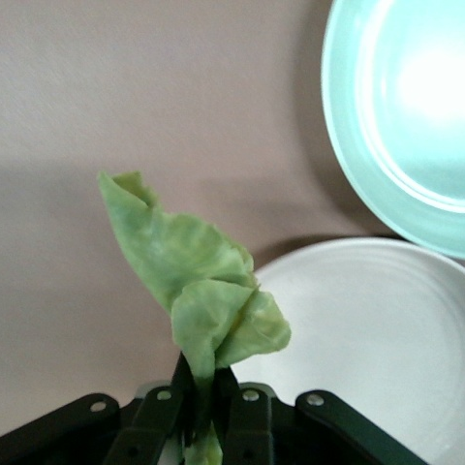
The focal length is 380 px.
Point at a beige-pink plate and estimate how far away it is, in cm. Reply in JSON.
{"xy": [402, 348], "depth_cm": 23.5}
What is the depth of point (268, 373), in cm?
24.2
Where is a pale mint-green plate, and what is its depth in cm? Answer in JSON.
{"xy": [372, 198], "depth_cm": 19.7}
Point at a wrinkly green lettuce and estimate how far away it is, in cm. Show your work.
Location: (182, 262)
Opposite edges: (152, 294), (246, 250)
Size in pixels = sqrt((246 - 152)**2 + (294 - 250)**2) = 104 px
Real size ~ 3.7 cm
Depth = focal length * real size / size in pixels = 380 * 3.7 / 104 = 13.5 cm
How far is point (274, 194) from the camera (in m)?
0.221
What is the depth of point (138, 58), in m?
0.204
